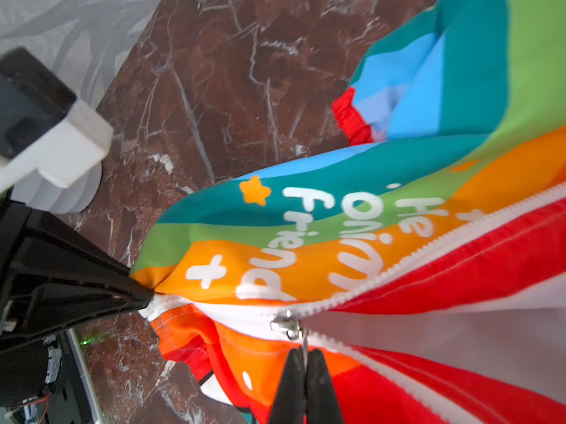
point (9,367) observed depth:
12.6 inches.
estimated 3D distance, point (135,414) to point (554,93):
16.4 inches.
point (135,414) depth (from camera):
11.4 inches.
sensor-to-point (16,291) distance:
5.8 inches.
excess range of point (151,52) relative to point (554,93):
11.3 inches.
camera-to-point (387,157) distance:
6.4 inches.
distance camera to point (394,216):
6.4 inches.
